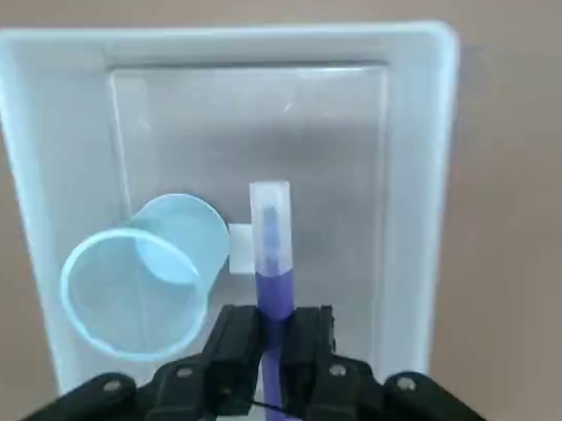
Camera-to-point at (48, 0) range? 29.3 cm.
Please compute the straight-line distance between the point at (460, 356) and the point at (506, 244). 11.6 cm.
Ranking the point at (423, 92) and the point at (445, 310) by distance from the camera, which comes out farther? The point at (445, 310).
